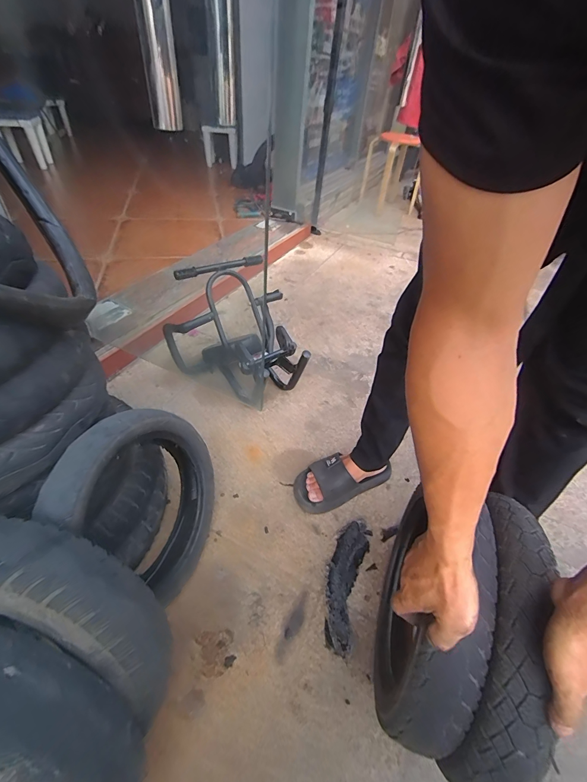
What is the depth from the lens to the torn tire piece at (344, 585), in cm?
67.7
